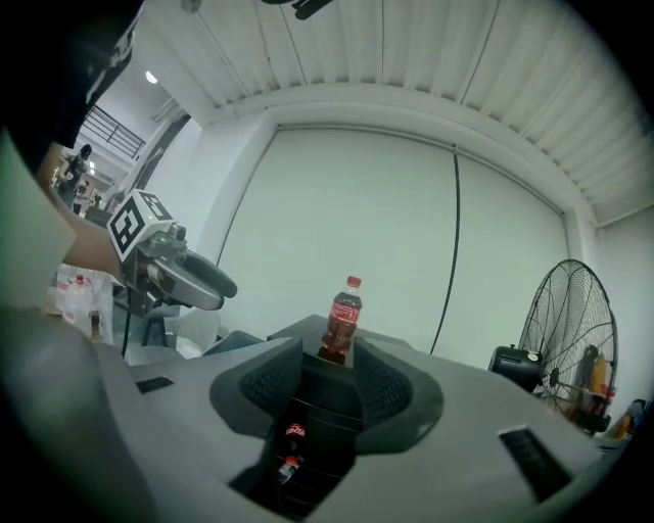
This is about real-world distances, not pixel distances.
| the point at (335,170) → the point at (245,270) length | 102 cm |
| camera-nearest of the point at (335,170) and the point at (427,305) | The point at (427,305) |
| more distant of the point at (273,192) / the point at (382,319) | The point at (273,192) |
| the point at (245,270) camera depth | 108 cm |
